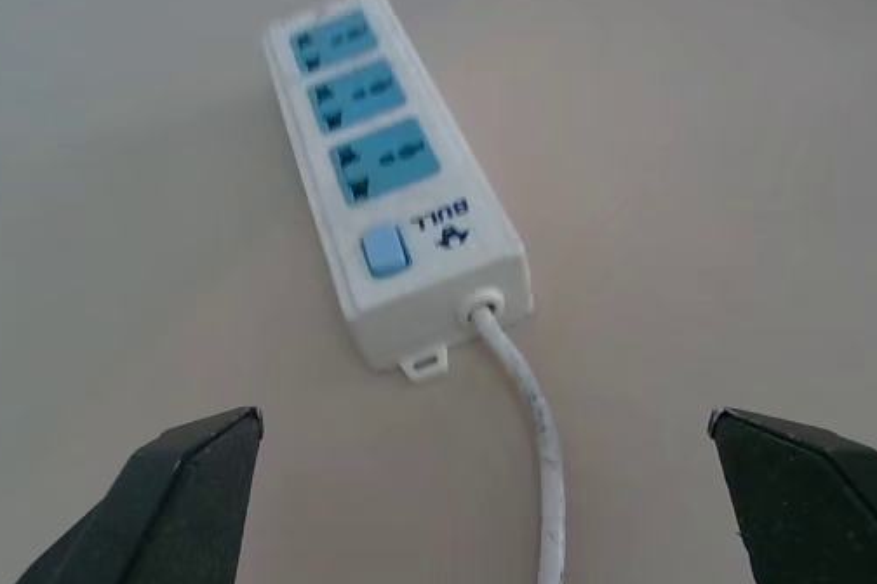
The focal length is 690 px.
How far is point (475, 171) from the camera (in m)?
0.206
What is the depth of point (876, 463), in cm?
7.4
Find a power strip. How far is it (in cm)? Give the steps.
Pixel: (421, 242)
Edges: (314, 214), (473, 156)
Apparent span = √((473 − 314)² + (214 − 156)²) = 169 px
Physical span ≈ 5.2 cm
Depth = focal length × physical span ÷ apparent span = 690 × 5.2 ÷ 169 = 21.2 cm
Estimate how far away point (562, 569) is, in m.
0.173
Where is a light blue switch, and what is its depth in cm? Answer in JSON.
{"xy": [387, 254], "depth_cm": 19.4}
